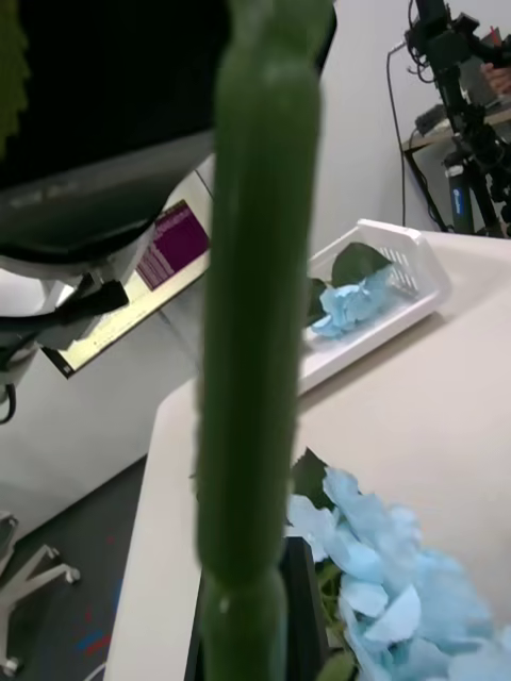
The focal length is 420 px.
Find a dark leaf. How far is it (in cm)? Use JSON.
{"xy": [353, 263], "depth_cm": 67.8}
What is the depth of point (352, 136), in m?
2.142
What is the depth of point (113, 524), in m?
2.275
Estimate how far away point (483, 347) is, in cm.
48.5
